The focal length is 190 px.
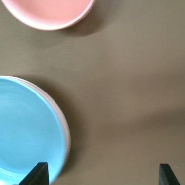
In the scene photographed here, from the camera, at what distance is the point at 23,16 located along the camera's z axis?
0.270 meters

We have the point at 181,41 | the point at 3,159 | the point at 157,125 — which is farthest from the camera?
the point at 3,159

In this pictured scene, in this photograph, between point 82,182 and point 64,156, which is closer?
point 64,156

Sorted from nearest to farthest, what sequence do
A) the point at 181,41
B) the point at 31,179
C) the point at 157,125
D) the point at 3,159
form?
the point at 31,179 < the point at 181,41 < the point at 157,125 < the point at 3,159

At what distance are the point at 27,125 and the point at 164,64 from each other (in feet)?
0.790

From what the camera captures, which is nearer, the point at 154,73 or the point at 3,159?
the point at 154,73

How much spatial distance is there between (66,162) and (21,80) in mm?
163

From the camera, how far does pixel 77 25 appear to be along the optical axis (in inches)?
11.83

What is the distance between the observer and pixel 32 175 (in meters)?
0.130

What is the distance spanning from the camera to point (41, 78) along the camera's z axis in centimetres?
32.7

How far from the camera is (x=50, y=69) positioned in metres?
0.321

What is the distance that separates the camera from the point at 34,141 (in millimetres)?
323

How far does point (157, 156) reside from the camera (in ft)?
1.001

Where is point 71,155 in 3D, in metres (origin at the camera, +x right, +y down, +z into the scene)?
(-0.037, 0.112, 0.339)

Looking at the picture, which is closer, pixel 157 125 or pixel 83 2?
pixel 83 2

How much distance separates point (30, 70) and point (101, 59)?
0.393 ft

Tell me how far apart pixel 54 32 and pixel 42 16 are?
0.030 metres

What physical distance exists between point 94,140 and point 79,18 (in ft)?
0.640

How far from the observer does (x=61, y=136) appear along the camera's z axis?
294 mm

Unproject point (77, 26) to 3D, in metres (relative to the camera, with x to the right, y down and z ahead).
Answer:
(-0.022, -0.102, 0.301)

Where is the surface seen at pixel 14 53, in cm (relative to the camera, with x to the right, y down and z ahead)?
(-12.6, -6.3, 33.0)

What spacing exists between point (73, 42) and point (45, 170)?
0.210 meters

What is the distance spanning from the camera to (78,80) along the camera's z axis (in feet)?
1.031
